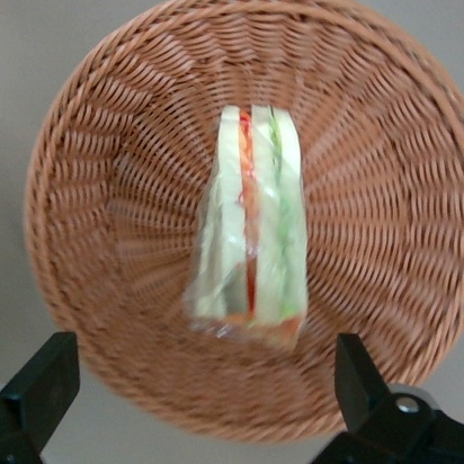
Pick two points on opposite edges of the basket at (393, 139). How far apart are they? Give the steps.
True size: about 29.0 cm
Opposite edges: (61, 326), (461, 94)
Size in pixels = sqrt((461 - 61)^2 + (326 - 94)^2) = 462 px
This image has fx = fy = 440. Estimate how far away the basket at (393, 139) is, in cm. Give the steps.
Distance = focal length * true size / size in pixels = 440 * 29.0 / 462 = 27.6 cm
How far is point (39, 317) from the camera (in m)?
0.35
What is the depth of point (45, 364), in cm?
12.4
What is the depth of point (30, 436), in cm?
11.4
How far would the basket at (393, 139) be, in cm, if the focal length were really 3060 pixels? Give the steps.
Distance = focal length * true size / size in pixels = 3060 * 29.0 / 462 = 192.1 cm
